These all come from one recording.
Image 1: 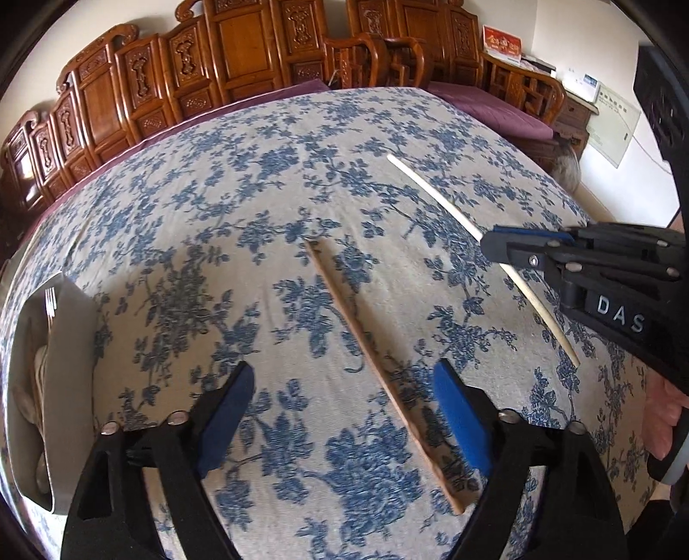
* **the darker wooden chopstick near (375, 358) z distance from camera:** 148 millimetres.
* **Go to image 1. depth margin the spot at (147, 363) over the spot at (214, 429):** 79 millimetres.
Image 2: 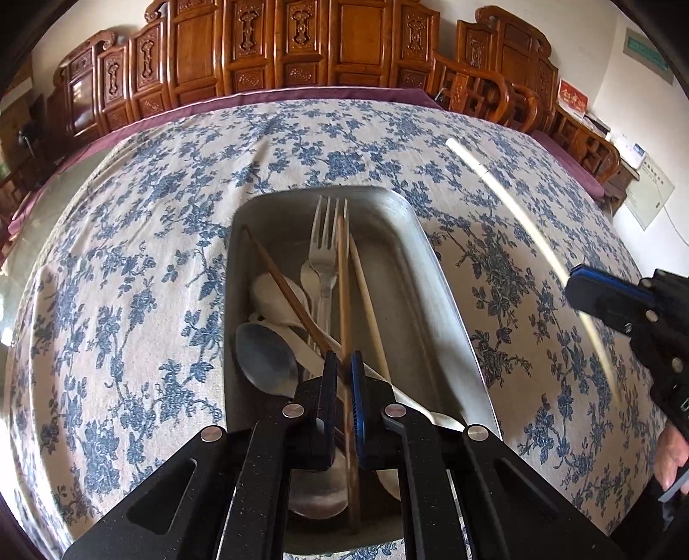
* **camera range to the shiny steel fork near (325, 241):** 183 millimetres.
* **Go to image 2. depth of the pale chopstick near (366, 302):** 182 millimetres.
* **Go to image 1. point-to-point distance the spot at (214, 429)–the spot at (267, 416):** 69 millimetres.
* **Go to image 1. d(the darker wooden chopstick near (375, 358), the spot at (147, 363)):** 160 millimetres.
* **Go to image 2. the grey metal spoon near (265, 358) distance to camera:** 130 millimetres.
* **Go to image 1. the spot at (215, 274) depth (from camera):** 187 millimetres.
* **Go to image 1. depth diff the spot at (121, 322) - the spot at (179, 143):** -189 millimetres.
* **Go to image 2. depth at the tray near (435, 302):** 155 millimetres.
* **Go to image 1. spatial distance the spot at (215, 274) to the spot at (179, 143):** 366 millimetres.
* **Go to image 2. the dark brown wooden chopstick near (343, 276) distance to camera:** 155 millimetres.
